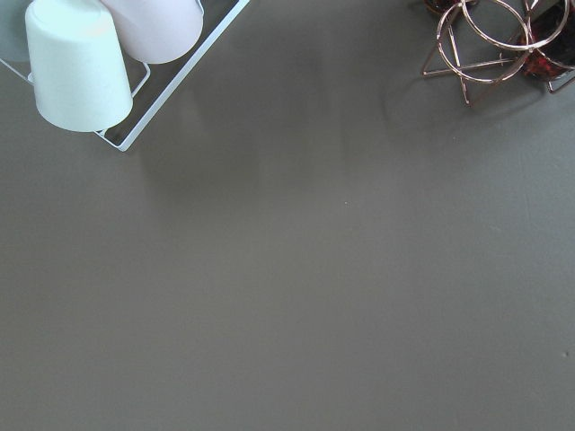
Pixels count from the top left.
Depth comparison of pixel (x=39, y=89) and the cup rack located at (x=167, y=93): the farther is the cup rack located at (x=167, y=93).
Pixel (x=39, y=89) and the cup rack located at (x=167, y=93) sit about 14 cm from each other.
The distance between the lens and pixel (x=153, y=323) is 41 cm.
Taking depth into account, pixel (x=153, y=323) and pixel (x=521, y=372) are 36 cm apart.
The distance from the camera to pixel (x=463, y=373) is 40 cm.
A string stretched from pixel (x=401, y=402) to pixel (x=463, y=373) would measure 7 cm.
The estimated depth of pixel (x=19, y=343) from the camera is 41 cm.
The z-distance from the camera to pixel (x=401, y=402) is 40 cm.
